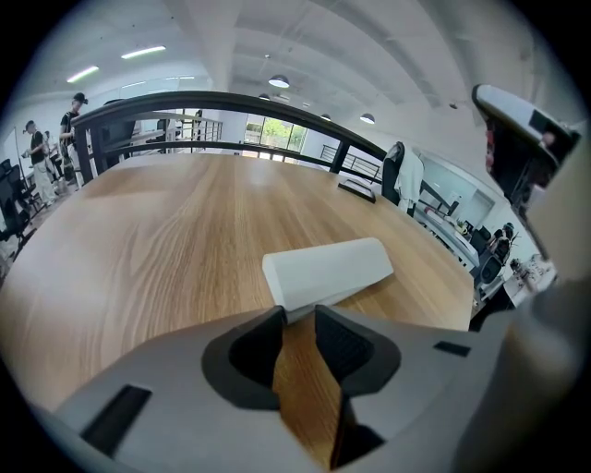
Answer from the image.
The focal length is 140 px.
Prompt: Please compute the straight-line distance between the case at pixel (329, 268) and point (325, 207).
1: 4.3 in 2: 8.0 in 3: 2.3 in
Response: 2: 8.0 in

Prompt: How far away does the case at pixel (329, 268) sit from the point where this was shot?
1: 0.5 in 2: 5.4 in 3: 2.5 in 4: 1.2 in
Response: 2: 5.4 in

Prompt: Depth to point (398, 260), please.
1: 23.4 in 2: 38.2 in 3: 14.3 in 4: 8.8 in
Response: 4: 8.8 in

Prompt: What's the camera depth reading for point (320, 114)?
1: 97.1 in 2: 186.0 in
Response: 2: 186.0 in

